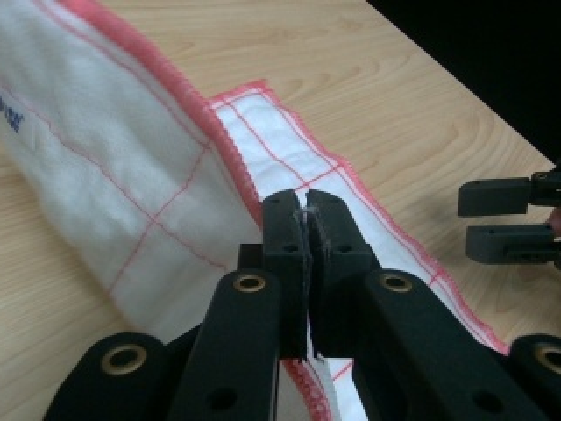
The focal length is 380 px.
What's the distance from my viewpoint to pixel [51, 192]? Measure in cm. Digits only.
14.7
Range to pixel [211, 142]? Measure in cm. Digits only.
11.1
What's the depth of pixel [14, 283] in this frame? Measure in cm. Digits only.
15.2
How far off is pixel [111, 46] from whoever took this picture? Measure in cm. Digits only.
11.3
